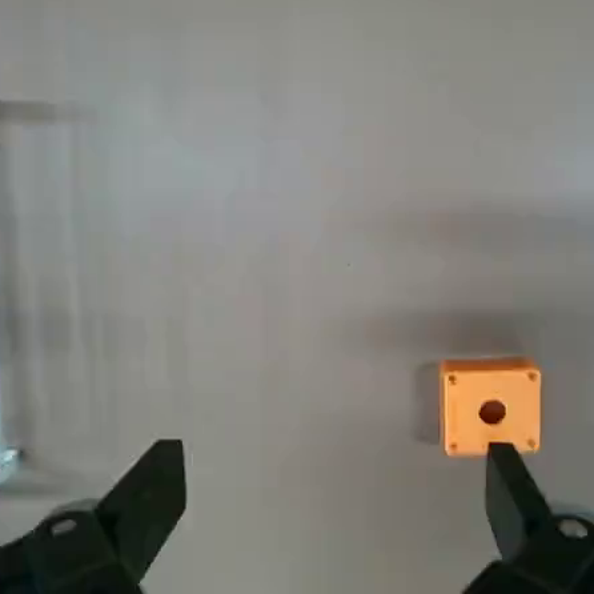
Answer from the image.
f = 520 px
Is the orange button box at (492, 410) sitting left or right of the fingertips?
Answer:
right
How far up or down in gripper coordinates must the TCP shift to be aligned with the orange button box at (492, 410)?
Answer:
0.087 m down
